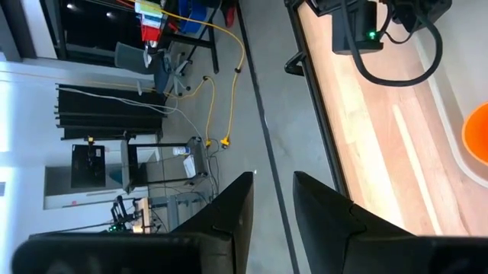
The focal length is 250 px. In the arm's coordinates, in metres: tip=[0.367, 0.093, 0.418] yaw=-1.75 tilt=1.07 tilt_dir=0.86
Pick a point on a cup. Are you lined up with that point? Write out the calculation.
Cup: at (476, 144)
Where the gripper would land if it went straight down: right of the picture
Gap right in the picture ≈ -0.016 m
Gap up in the picture ≈ 0.034 m
Picture right, in the arm's axes = (cos(yaw), sin(yaw)) = (cos(-1.75), sin(-1.75)) = (-0.178, -0.984)
Picture up, in the arm's axes = (-sin(yaw), cos(yaw)) = (0.984, -0.178)
Move = gap right × picture right + gap up × picture up = -0.016 × (-0.178, -0.984) + 0.034 × (0.984, -0.178) = (0.036, 0.010) m
Goal = tip + move = (0.367, 0.093) + (0.036, 0.010) = (0.403, 0.103) m
Length of the move = √(0.036² + 0.010²) = 0.037 m
Lined up (within 0.02 m)? 0.037 ≥ 0.02, so no
